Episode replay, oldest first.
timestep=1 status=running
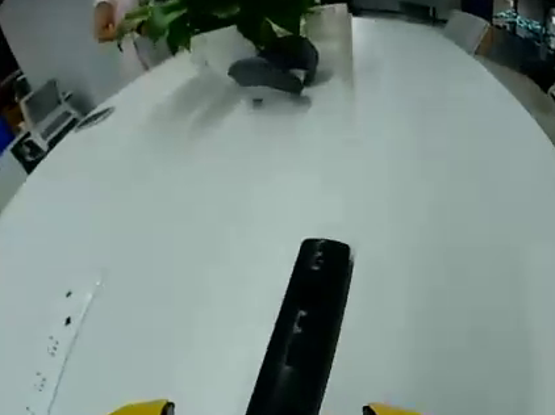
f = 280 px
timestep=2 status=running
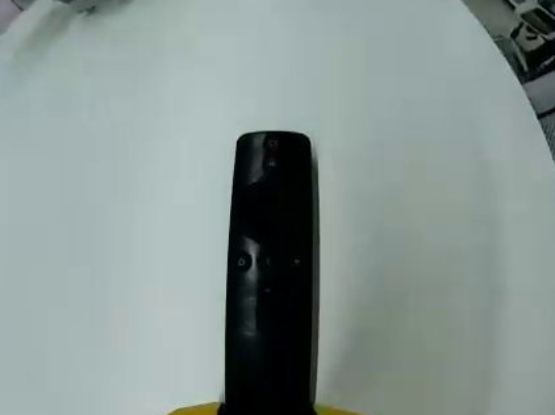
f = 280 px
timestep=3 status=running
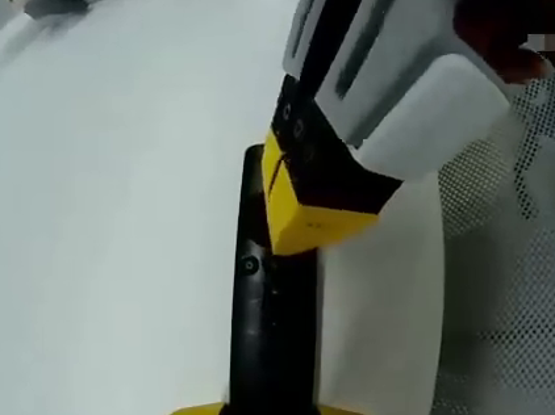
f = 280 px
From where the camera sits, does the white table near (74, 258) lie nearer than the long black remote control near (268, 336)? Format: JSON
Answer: {"result": false}
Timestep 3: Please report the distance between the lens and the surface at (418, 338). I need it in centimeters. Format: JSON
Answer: {"result_cm": 12.4}
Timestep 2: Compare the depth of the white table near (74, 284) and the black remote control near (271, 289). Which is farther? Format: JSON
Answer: {"result": "white table"}
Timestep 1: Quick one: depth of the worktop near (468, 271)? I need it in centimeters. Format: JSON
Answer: {"result_cm": 18.0}
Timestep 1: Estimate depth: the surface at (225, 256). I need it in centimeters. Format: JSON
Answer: {"result_cm": 22.6}
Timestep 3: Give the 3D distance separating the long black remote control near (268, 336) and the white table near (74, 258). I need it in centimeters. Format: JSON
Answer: {"result_cm": 12.5}
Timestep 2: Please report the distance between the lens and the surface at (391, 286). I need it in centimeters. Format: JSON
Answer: {"result_cm": 12.8}
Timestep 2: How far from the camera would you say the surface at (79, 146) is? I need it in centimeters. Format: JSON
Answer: {"result_cm": 16.6}
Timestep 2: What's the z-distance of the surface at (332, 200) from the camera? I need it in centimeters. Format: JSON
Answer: {"result_cm": 14.4}
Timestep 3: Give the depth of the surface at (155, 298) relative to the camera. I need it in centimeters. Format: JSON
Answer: {"result_cm": 12.7}
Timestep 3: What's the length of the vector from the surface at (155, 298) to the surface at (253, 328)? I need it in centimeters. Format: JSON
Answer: {"result_cm": 5.5}
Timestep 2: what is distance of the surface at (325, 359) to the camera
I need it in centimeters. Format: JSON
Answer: {"result_cm": 11.7}
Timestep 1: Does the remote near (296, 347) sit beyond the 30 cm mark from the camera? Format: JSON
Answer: {"result": false}
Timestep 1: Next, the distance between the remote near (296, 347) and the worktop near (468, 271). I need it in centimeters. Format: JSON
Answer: {"result_cm": 15.0}
